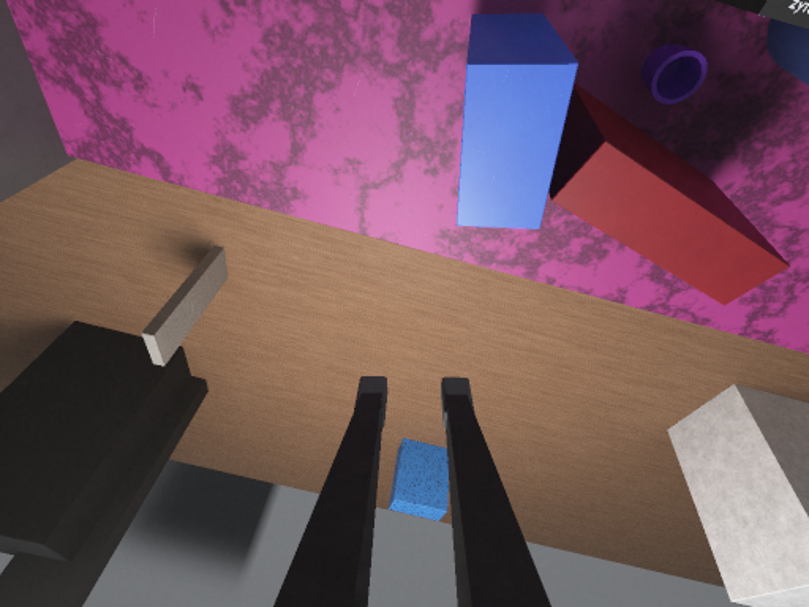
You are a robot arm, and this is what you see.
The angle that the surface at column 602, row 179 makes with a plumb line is 90 degrees.
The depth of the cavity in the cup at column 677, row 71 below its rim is 2 inches.
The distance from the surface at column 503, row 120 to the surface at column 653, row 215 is 7 inches.
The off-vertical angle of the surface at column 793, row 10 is 90 degrees.
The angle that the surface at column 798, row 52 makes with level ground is 87 degrees.
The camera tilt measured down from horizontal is 46 degrees.
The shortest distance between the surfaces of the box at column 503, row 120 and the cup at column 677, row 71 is 5 inches.
